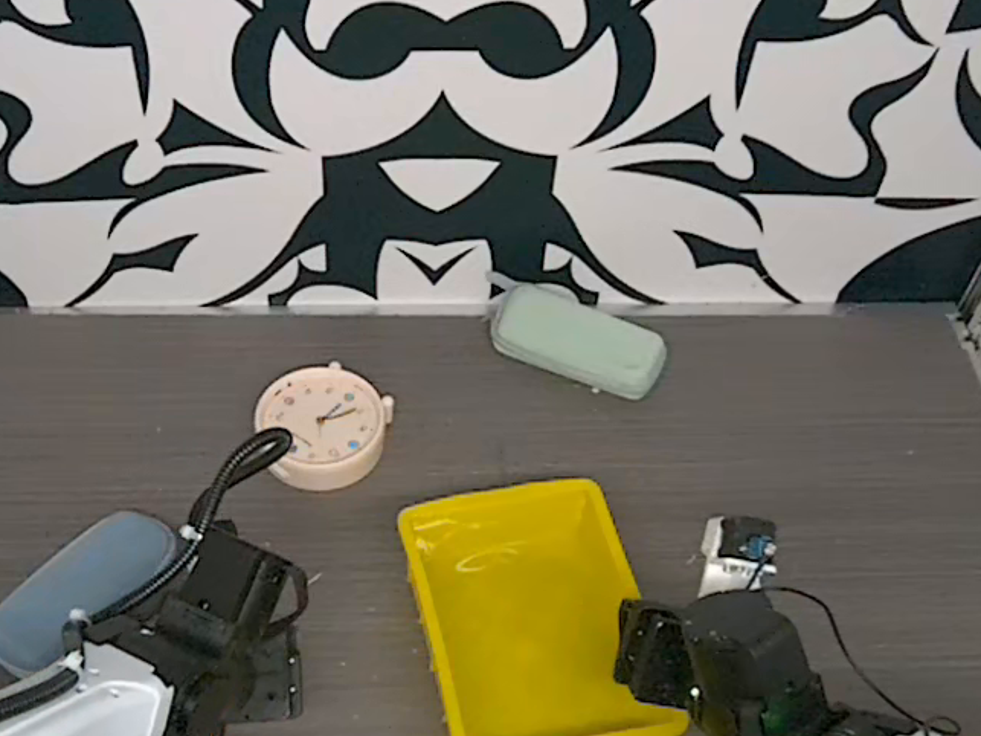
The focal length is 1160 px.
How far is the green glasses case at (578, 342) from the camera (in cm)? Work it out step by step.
Endpoints: (493, 308), (663, 376)
Real size ≈ 18.8 cm
Apparent size = √((663 - 493)² + (376 - 308)²) = 183 px
Depth = focal length × real size / apparent size = 1160 × 18.8 / 183 = 119.2 cm
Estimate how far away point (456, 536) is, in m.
1.03
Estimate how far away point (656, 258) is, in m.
1.23
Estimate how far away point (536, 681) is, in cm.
95.4
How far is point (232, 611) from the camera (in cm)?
73.3
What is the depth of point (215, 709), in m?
0.70
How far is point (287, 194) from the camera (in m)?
1.17
